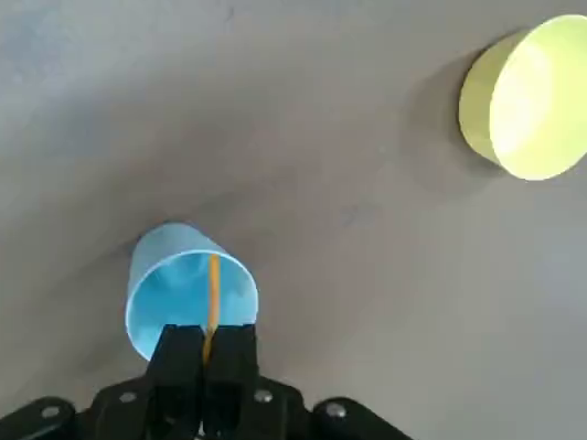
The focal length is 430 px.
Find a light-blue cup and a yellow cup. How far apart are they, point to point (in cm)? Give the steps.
Light-blue cup: at (169, 275), depth ≈ 31.7 cm
Yellow cup: at (524, 88), depth ≈ 35.5 cm
Difference across the image ≈ 32.8 cm
Depth difference = 35.5 - 31.7 = 3.8 cm
Straight-line distance = sqrt(difference across the image^2 + depth difference^2) = sqrt(32.8^2 + 3.8^2) = 33.0 cm
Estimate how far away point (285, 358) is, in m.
0.37
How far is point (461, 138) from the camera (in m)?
0.36
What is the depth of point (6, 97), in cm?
25.6
